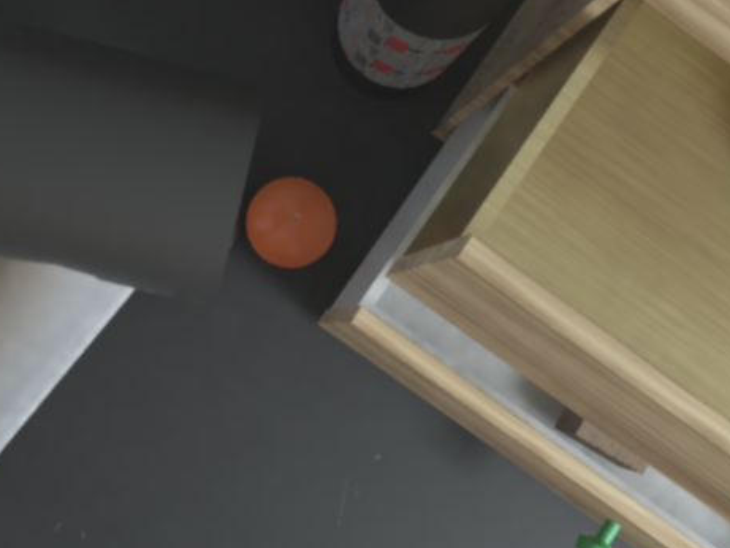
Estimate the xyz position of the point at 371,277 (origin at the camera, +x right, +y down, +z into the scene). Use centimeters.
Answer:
(0.4, 0.3, 62.4)

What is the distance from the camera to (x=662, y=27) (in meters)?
0.595

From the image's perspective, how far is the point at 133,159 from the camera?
0.316m

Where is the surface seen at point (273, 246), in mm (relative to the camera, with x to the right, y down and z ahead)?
(-63, -19, 671)

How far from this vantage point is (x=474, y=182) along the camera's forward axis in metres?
0.503

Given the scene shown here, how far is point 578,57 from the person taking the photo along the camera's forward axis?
467 millimetres

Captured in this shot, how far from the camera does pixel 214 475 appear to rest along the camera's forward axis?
0.704 meters

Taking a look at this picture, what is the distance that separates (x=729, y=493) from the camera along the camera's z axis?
505mm

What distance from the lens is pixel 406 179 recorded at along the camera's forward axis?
0.741 m

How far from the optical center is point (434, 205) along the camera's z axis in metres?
0.608

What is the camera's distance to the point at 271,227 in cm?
66.7
